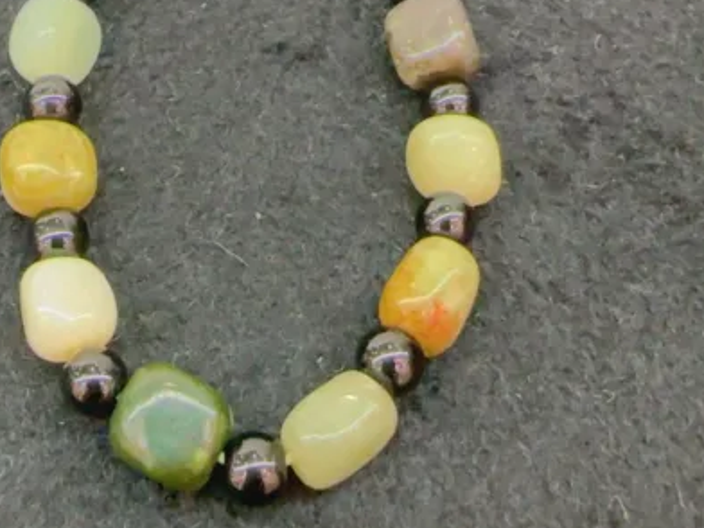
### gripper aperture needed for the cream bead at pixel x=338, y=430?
About 0.3 in

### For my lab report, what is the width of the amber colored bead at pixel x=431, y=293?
About 0.3 in

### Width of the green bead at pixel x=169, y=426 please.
About 0.5 in

